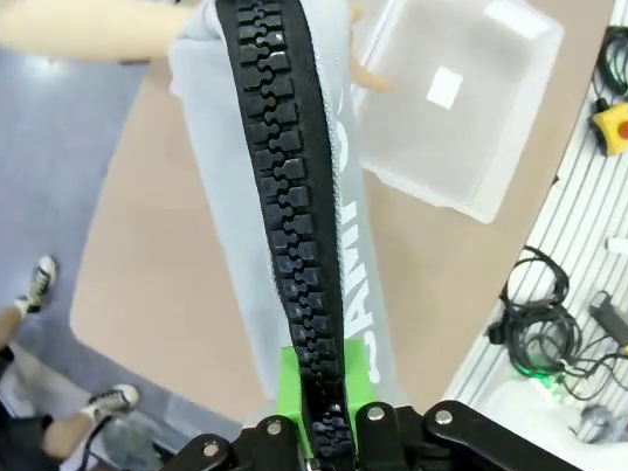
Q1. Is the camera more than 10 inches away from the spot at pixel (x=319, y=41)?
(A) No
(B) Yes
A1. (A)

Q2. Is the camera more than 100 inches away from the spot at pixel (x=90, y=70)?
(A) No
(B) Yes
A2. (A)

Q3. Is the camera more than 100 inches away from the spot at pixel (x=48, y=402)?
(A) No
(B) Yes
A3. (A)

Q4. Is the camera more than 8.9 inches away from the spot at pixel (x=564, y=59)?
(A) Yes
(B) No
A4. (A)

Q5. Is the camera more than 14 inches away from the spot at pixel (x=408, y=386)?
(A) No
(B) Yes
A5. (B)

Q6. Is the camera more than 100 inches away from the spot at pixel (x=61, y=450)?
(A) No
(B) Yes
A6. (A)

